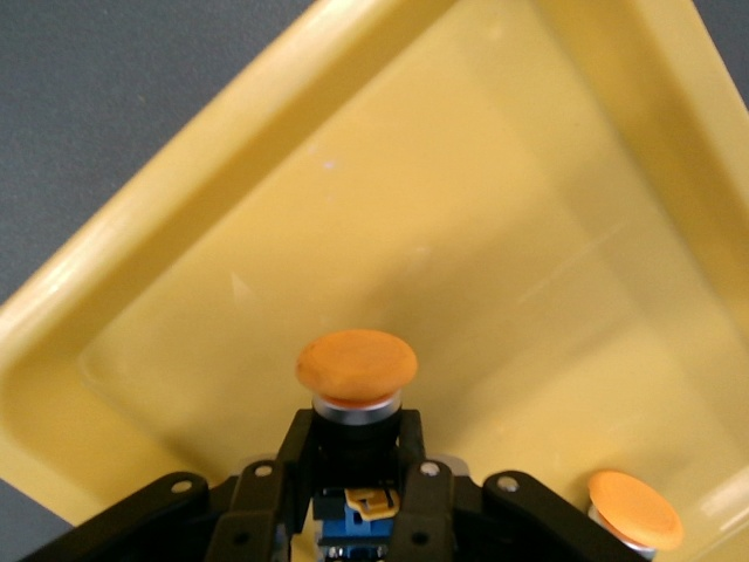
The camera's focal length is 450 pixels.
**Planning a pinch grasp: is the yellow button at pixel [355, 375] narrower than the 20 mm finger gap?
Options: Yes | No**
No

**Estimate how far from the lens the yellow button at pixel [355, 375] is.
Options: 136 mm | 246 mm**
136 mm

